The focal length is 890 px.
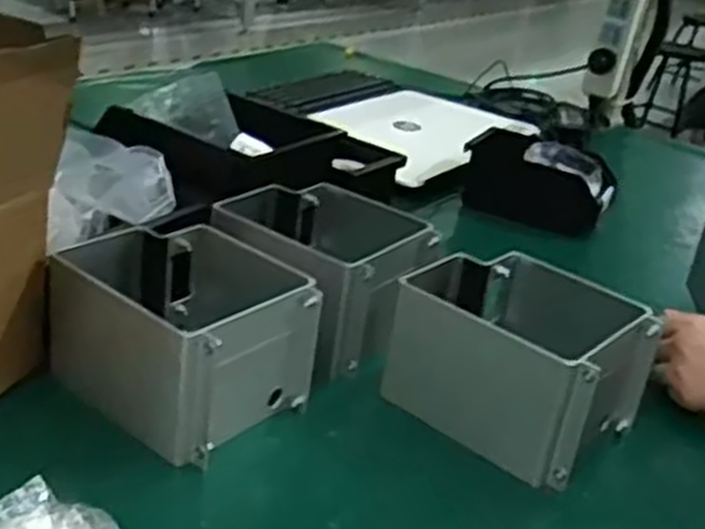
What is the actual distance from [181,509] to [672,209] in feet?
3.642

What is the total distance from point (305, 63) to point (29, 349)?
3.666 ft

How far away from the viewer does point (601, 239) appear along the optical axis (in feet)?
3.526

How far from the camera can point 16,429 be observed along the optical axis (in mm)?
606

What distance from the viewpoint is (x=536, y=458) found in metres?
0.629

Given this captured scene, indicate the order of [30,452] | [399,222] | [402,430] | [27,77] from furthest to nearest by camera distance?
1. [399,222]
2. [402,430]
3. [30,452]
4. [27,77]

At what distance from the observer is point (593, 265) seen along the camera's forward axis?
106.1cm

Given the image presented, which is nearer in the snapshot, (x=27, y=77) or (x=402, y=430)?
(x=27, y=77)

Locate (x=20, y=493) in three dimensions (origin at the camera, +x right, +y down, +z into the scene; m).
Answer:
(-0.196, 0.135, 0.518)

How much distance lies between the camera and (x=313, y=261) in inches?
27.26

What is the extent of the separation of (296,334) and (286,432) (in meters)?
0.073

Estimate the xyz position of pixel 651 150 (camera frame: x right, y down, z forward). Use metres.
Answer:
(0.473, -0.180, 1.430)

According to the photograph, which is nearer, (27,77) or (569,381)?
(27,77)

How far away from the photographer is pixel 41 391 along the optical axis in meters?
0.637

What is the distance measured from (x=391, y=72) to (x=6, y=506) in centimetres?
125.4

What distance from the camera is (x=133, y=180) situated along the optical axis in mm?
789

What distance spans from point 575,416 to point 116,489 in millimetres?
310

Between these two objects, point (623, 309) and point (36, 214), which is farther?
point (623, 309)

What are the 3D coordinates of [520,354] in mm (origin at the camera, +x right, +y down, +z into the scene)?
(116, 62, 617)

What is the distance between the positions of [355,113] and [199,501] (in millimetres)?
825

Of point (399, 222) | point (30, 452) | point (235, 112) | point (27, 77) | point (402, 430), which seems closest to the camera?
point (27, 77)

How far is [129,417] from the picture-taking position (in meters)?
0.606

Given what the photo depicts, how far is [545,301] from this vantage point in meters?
0.741
